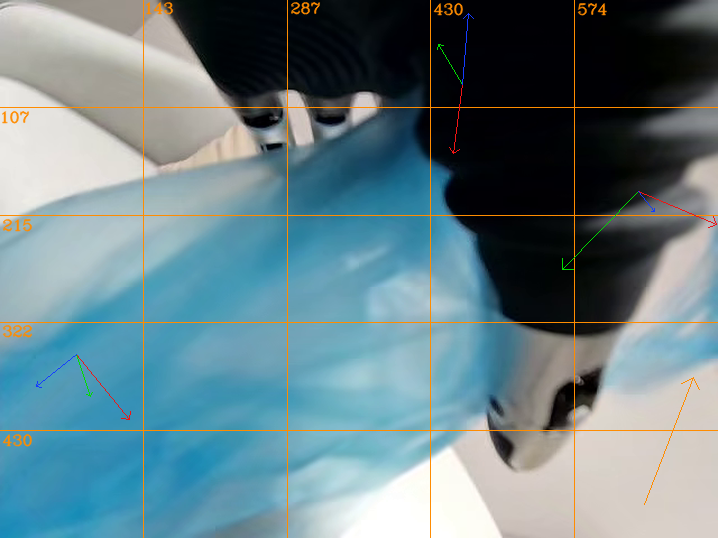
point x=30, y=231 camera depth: 17.7 cm.
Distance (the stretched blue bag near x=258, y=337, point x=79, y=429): 8.3 cm.
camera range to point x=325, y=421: 15.7 cm.
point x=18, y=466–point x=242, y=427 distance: 8.7 cm.
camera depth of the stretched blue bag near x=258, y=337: 14.9 cm.
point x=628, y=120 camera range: 4.2 cm.
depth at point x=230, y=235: 15.0 cm.
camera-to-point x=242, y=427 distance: 15.3 cm.
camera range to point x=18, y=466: 13.3 cm.
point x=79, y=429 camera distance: 14.2 cm.
